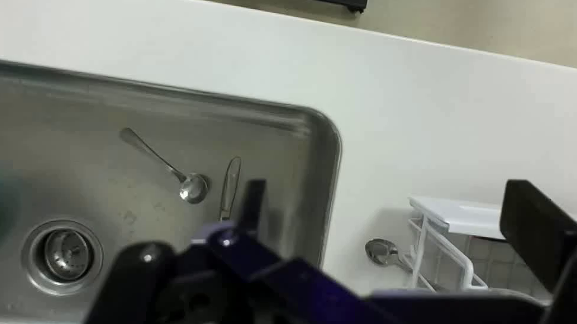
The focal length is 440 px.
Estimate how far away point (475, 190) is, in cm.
55.5
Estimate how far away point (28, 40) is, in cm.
48.3
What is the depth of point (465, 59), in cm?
53.5
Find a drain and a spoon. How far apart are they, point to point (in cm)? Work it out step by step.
Drain: at (62, 254), depth ≈ 67.7 cm
Spoon: at (193, 186), depth ≈ 66.1 cm
Offset in the image plane ≈ 23.5 cm
Depth offset = 67.7 − 66.1 = 1.6 cm
Total distance = √(offset in the image plane² + depth offset²) = √(23.5² + 1.6²) = 23.6 cm
